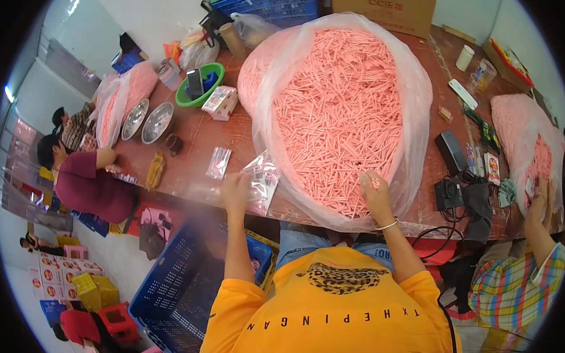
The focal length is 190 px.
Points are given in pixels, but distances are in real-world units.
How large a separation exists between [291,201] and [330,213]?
0.359ft

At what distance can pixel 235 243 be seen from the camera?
0.417 meters

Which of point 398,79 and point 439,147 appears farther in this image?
point 439,147

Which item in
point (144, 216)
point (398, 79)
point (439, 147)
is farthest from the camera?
point (144, 216)

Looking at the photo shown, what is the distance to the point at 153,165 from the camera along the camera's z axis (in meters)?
0.644

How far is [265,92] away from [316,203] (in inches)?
12.36

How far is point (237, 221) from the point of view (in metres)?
0.434

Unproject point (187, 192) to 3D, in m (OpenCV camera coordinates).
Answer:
(-0.318, 0.053, 0.587)

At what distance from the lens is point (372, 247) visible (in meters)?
0.545

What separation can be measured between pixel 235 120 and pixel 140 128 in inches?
20.56

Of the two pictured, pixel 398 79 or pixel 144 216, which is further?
pixel 144 216

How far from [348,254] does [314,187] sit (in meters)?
0.203

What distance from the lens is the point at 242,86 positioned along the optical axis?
555 mm

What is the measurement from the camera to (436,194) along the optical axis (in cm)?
39.1

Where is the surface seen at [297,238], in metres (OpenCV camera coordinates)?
(0.048, 0.201, 0.593)

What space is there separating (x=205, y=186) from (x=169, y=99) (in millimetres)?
607

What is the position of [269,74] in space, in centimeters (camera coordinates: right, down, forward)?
(-3.6, -27.9, 47.2)

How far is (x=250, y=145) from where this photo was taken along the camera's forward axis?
22.90 inches

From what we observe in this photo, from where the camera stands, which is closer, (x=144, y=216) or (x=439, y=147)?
(x=439, y=147)

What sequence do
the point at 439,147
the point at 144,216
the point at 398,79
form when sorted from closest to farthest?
1. the point at 398,79
2. the point at 439,147
3. the point at 144,216

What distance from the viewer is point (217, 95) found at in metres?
0.587

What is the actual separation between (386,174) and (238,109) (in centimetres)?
52.6

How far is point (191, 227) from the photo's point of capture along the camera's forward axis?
77.1 cm
